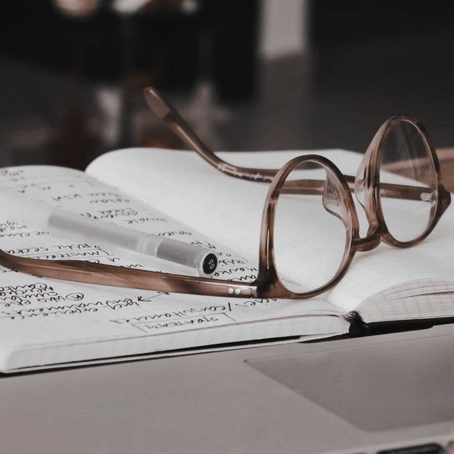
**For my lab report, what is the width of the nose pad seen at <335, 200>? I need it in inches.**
It measures about 0.3 in.

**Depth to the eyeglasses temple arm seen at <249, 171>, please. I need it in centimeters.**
The eyeglasses temple arm seen at <249, 171> sits about 56.4 cm away.

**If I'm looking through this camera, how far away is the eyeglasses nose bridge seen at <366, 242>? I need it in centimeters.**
The camera is 44.7 cm from the eyeglasses nose bridge seen at <366, 242>.

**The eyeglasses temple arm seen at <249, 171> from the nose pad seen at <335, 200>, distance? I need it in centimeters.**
approx 12.0 cm

